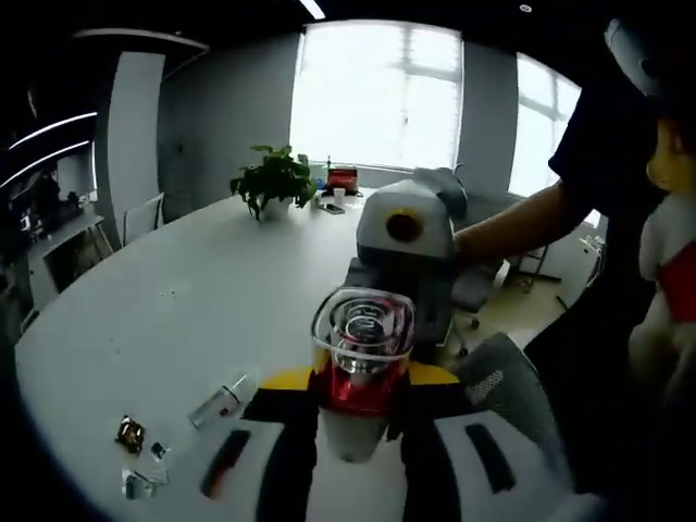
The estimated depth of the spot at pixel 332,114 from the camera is 208.0 centimetres.
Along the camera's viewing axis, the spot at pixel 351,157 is 227.1 centimetres out.
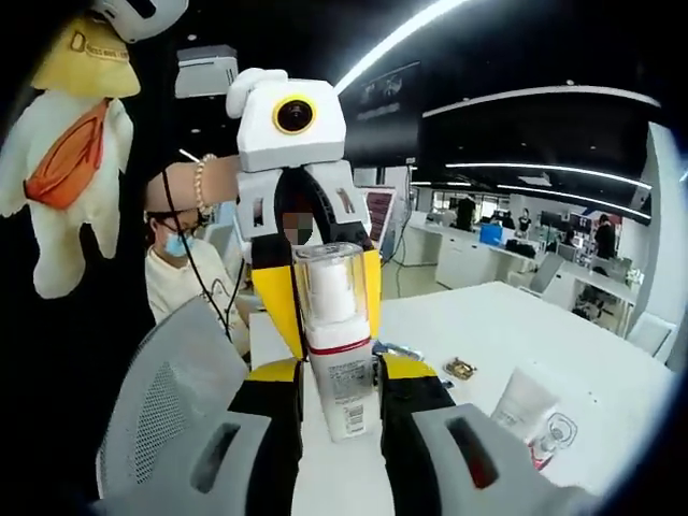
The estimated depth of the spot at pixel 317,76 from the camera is 222.7 centimetres.
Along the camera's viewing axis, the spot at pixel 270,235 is 12.6 centimetres out.
